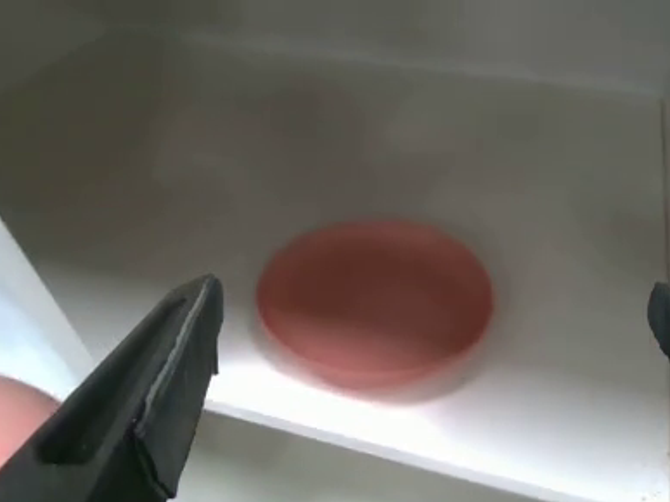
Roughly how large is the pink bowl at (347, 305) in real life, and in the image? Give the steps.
Physical size ≈ 17.3 cm
Edges: (258, 305), (492, 305)
Size in the image = 492 - 258 = 234 px
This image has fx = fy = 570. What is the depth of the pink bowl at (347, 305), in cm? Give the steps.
Distance = focal length · physical size / size in the image = 570 · 17.3 / 234 = 42.1 cm
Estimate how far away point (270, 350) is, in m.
0.418
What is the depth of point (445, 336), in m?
0.402
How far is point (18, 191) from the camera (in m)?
0.556
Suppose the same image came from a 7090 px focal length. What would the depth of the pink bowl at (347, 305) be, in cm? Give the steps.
Distance = focal length · physical size / size in the image = 7090 · 17.3 / 234 = 524.2 cm
